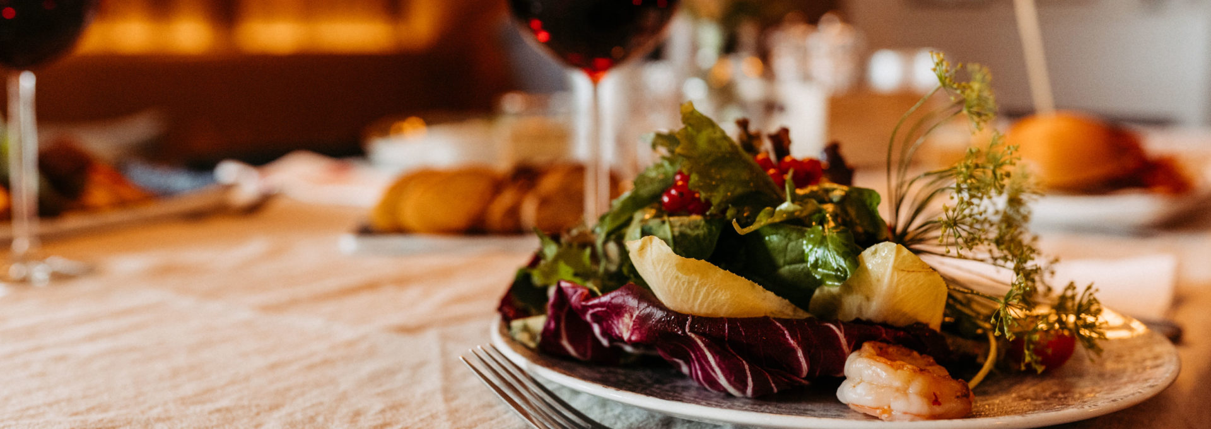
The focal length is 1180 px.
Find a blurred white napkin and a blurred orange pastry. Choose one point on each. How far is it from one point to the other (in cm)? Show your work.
Blurred white napkin: pixel (1105, 276), depth ≈ 59.1 cm
Blurred orange pastry: pixel (1090, 155), depth ≈ 83.9 cm
Difference in the image plane ≈ 11.9 cm
Depth difference = 83.9 - 59.1 = 24.8 cm
Straight-line distance = √(difference in the image plane² + depth difference²) = √(11.9² + 24.8²) = 27.5 cm
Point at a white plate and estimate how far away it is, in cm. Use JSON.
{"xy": [431, 244], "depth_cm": 73.3}
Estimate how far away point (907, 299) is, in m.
0.425
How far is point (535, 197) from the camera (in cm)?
74.0
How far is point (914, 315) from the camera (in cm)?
43.1
